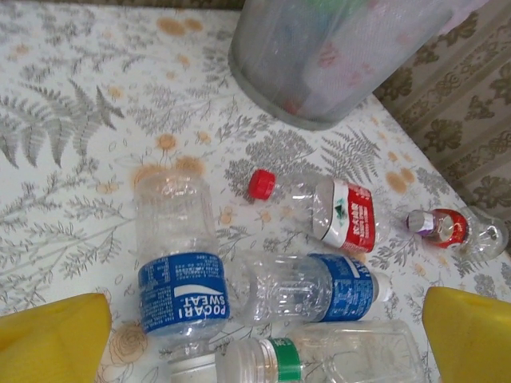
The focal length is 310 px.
Prompt: Relative to the photo, should the blue-labelled bottle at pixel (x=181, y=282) be pushed down or up so it arrives at the lime-green label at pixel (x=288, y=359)? Return JSON.
Response: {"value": "down"}

Prompt: Left or right: which lateral move takes the gripper away from the blue-labelled bottle? Return JSON.
Response: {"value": "right"}

Prompt: To bring the lime-green label to the blue-labelled bottle, is the motion to the right or to the left in the image? Return JSON.
Response: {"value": "left"}

